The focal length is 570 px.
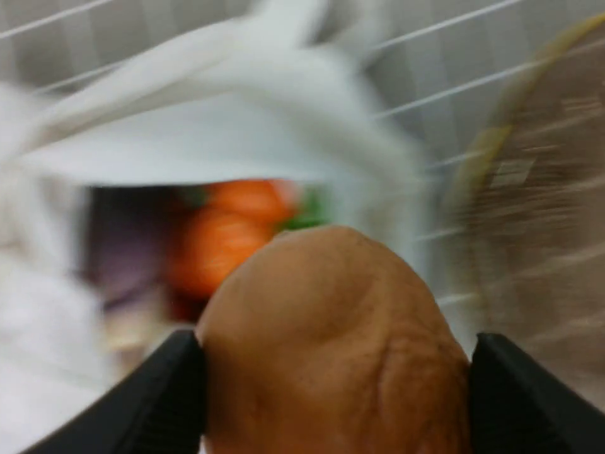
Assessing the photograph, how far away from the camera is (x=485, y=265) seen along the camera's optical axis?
31.2 centimetres

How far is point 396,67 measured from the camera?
332 millimetres

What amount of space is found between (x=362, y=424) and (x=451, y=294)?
0.735 feet

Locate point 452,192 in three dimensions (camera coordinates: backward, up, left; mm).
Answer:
(-316, 20, -84)

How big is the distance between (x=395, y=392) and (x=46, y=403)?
19.5 cm

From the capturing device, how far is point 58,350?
248 mm

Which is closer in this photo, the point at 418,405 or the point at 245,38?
the point at 418,405

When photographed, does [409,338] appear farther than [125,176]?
No

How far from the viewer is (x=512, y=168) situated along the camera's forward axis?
12.14 inches

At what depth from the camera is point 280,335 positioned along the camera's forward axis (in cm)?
10.6

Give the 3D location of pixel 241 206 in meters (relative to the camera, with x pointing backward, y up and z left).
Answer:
(-0.255, 0.009, 0.027)

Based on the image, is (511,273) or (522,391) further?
(511,273)

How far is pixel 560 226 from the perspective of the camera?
309 mm

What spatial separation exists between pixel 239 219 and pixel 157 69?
100 millimetres

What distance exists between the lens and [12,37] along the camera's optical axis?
33.7cm

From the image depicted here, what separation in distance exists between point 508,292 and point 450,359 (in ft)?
0.694

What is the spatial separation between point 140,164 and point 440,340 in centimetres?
17.1

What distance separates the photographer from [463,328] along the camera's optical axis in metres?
0.307

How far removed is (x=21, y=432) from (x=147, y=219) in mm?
103

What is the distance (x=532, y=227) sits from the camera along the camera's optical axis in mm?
310

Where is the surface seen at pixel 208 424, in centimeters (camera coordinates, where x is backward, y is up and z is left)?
(-11.5, -4.0, 1.9)
